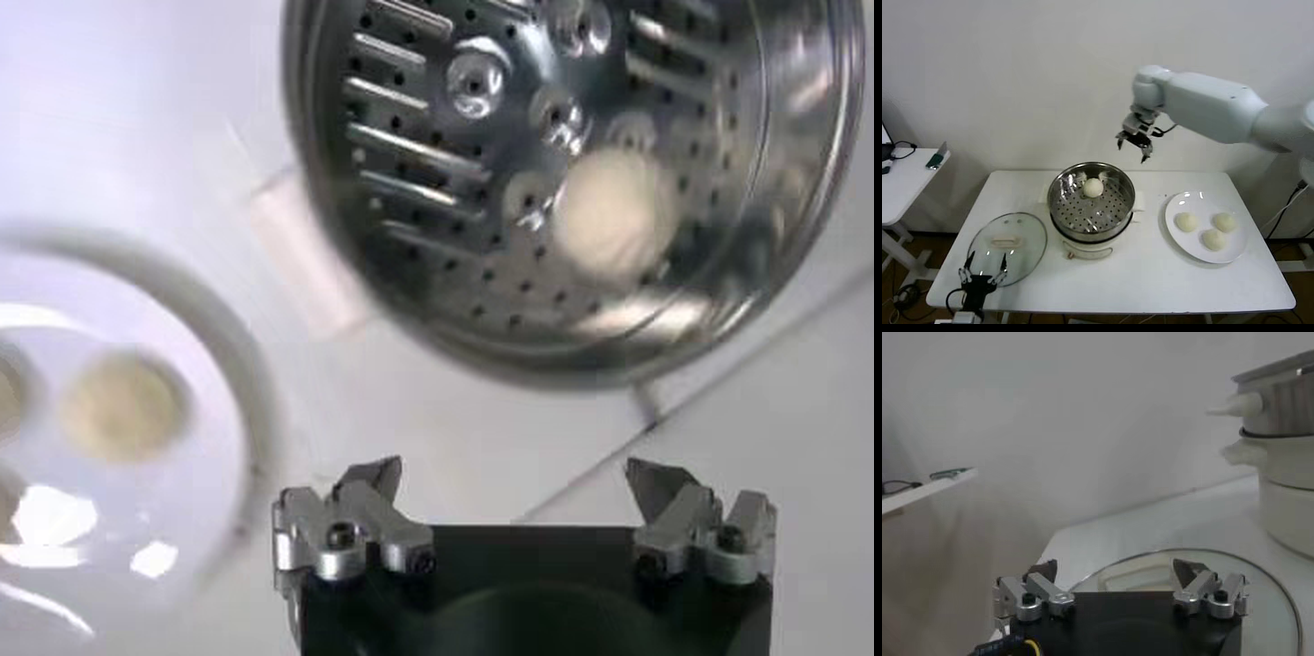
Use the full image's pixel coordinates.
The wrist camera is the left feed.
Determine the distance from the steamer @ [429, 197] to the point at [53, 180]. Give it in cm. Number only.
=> 29.8
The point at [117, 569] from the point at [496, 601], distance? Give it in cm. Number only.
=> 48.9
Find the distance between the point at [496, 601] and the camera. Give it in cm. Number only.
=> 13.4
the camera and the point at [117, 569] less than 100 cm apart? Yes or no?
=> Yes
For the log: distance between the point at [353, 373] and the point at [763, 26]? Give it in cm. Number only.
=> 39.0
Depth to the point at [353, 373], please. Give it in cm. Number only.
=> 51.2
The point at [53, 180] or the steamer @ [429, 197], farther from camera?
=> point at [53, 180]
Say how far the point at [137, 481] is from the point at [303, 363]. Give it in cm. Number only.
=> 16.4
